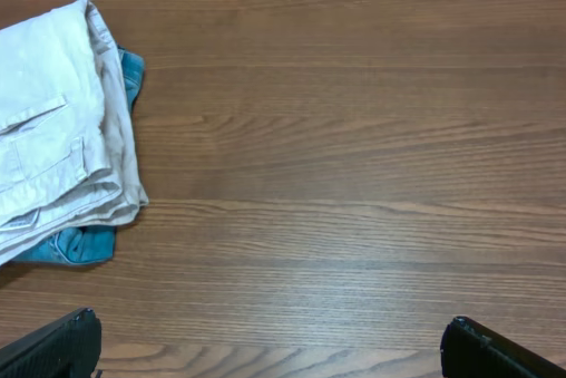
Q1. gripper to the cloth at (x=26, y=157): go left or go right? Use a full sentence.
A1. Relative to the gripper, the cloth at (x=26, y=157) is on the left.

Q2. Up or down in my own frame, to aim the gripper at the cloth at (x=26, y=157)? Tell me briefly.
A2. The gripper should go down.

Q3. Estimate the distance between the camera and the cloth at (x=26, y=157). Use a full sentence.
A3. Measured from the camera, the cloth at (x=26, y=157) is 14.5 inches away.

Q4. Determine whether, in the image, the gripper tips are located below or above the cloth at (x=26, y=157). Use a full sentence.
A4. The gripper tips appear below the cloth at (x=26, y=157) in the image.

